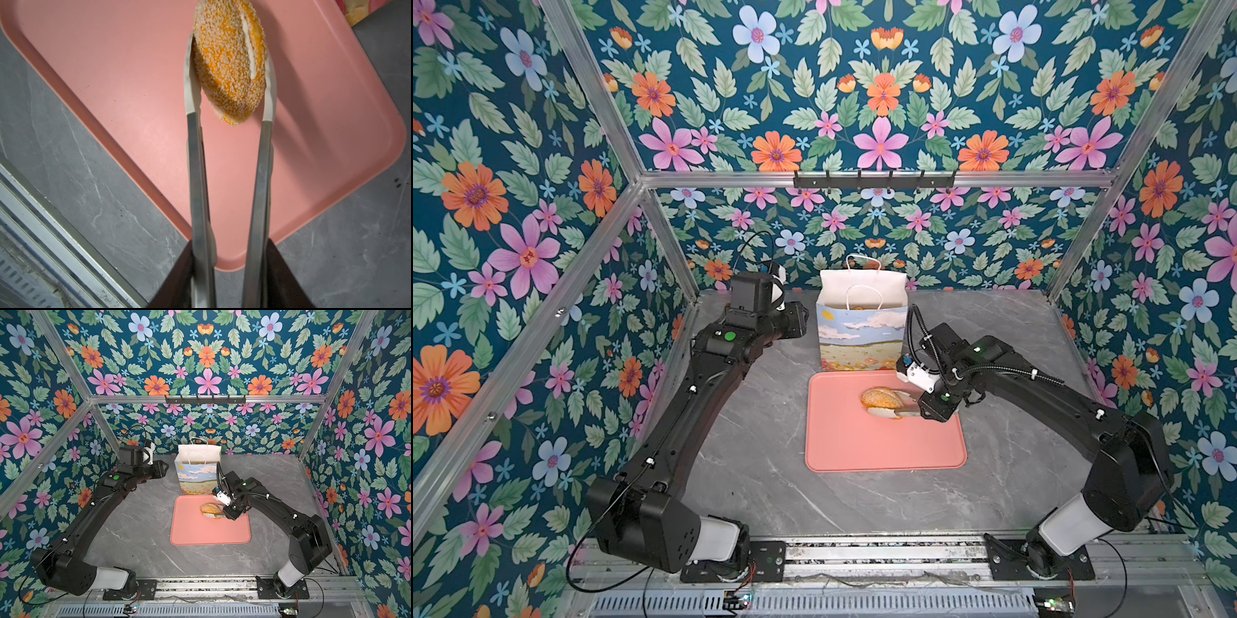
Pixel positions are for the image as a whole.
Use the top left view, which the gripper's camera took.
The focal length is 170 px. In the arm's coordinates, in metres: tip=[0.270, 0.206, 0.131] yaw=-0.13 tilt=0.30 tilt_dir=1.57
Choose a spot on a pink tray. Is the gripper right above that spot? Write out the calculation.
Pink tray: at (104, 66)
Spot straight below the gripper: (230, 175)
Gap right in the picture ≈ -0.139 m
Gap up in the picture ≈ 0.117 m
Picture right, in the arm's axes = (cos(yaw), sin(yaw)) = (cos(-0.13), sin(-0.13)) = (0.992, -0.130)
Picture up, in the arm's axes = (-sin(yaw), cos(yaw)) = (0.130, 0.992)
Move = gap right · picture right + gap up · picture up = -0.139 · (0.992, -0.130) + 0.117 · (0.130, 0.992) = (-0.123, 0.134) m
New position = tip + move = (0.270, 0.206) + (-0.123, 0.134) = (0.147, 0.340) m
Distance to move = √((-0.123)² + 0.134²) = 0.182 m
Lined up (within 0.02 m)? 0.182 ≥ 0.02, so no
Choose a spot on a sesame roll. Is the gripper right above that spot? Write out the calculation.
Sesame roll: at (229, 61)
Spot straight below the gripper: (230, 175)
Gap right in the picture ≈ 0.001 m
Gap up in the picture ≈ 0.100 m
Picture right, in the arm's axes = (cos(yaw), sin(yaw)) = (cos(-0.13), sin(-0.13)) = (0.992, -0.130)
Picture up, in the arm's axes = (-sin(yaw), cos(yaw)) = (0.130, 0.992)
Move = gap right · picture right + gap up · picture up = 0.001 · (0.992, -0.130) + 0.100 · (0.130, 0.992) = (0.014, 0.099) m
New position = tip + move = (0.270, 0.206) + (0.014, 0.099) = (0.284, 0.305) m
Distance to move = √(0.014² + 0.099²) = 0.100 m
Lined up (within 0.02 m)? 0.100 ≥ 0.02, so no
